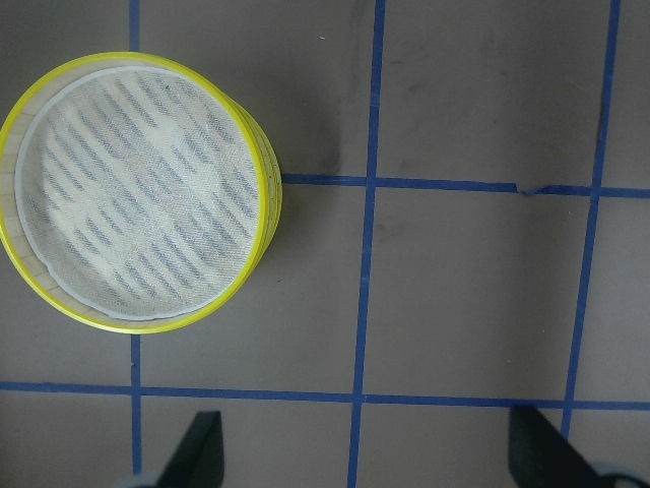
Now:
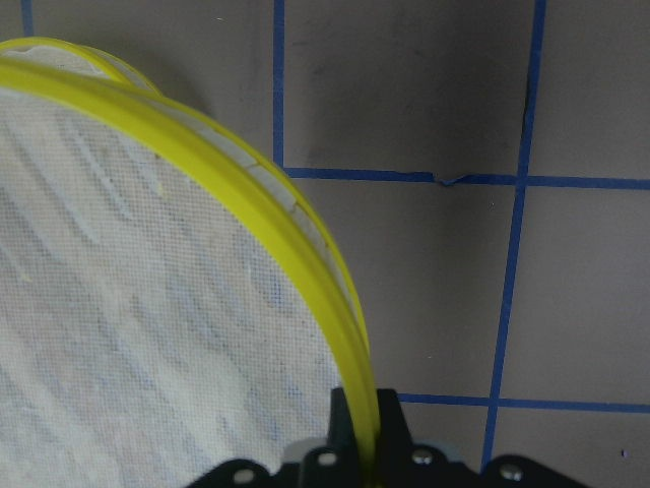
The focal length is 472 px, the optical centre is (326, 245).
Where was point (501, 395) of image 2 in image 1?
[575, 398]
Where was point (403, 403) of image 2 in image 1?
[483, 407]
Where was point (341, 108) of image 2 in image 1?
[433, 122]
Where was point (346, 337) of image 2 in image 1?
moved
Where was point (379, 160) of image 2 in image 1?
[466, 171]
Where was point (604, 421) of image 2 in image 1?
out of view
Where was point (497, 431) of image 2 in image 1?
[570, 434]
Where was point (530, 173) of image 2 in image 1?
[603, 185]
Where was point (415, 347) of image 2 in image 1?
[495, 351]
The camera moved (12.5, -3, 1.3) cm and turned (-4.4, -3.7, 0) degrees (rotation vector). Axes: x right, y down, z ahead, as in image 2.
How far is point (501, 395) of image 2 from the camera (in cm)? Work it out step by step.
Same point in image 1: (575, 398)
Lens distortion: small
Corrected for the turn = (575, 398) rotated by (4.4, 3.7, 0) degrees = (609, 364)
Parallax in x = 609 − 501 = 108 px
Pixels from centre = 609 − 326 = 283 px
Depth = (focal length × move right − pixels from centre × move ahead) / parallax = (472 × 12.5 − 283 × 1.3) / 108 = (5900 − 367.9) / 108 = 5532.1 / 108 = 51.2 cm
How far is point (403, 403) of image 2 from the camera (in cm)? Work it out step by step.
Same point in image 1: (483, 407)
Lens distortion: small
Corrected for the turn = (483, 407) rotated by (4.4, 3.7, 0) degrees = (514, 371)
Parallax in x = 514 − 403 = 111 px
Pixels from centre = 514 − 326 = 188 px
Depth = (focal length × move right − pixels from centre × move ahead) / parallax = (472 × 12.5 − 188 × 1.3) / 111 = (5900 − 244.4) / 111 = 5655.6 / 111 = 51.0 cm
